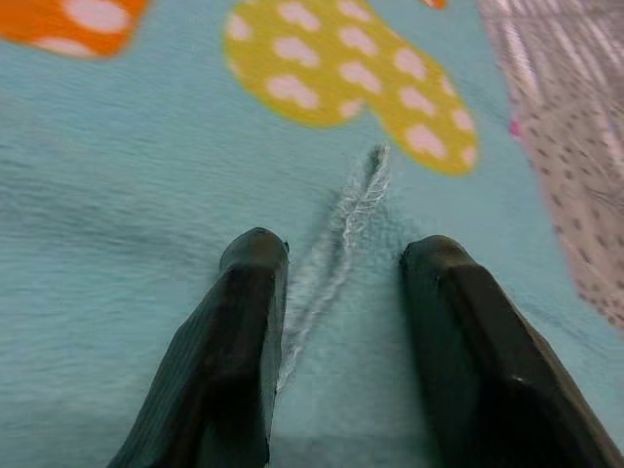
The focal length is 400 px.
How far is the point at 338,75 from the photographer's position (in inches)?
6.57

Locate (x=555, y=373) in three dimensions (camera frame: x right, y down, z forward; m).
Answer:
(0.036, 0.022, 0.060)

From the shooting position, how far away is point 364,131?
0.496 ft

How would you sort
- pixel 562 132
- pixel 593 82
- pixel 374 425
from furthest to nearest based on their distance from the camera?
pixel 593 82 > pixel 562 132 > pixel 374 425

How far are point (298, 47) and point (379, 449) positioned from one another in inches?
5.85

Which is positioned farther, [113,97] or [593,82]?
[593,82]

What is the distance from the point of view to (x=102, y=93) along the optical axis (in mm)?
112

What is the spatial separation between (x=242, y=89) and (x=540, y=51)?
0.312 m

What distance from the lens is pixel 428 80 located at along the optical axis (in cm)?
19.8

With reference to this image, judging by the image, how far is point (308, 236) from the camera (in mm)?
109

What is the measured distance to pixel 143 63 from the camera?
0.125 m

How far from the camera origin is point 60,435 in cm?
7.0

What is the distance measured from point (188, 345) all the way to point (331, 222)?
0.059 m

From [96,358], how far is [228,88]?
0.093m

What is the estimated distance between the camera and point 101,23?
0.128 meters

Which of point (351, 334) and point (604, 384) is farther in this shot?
point (604, 384)

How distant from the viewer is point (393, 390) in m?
0.091

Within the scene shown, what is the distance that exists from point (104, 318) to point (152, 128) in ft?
0.182

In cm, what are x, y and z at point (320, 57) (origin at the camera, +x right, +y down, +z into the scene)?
(0.3, -7.4, 16.9)

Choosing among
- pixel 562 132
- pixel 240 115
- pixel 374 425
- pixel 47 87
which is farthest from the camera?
pixel 562 132

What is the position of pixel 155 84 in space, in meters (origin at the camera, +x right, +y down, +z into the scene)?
(-0.048, -0.045, 0.122)

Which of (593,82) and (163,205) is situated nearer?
(163,205)

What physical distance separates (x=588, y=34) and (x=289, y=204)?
18.92 inches
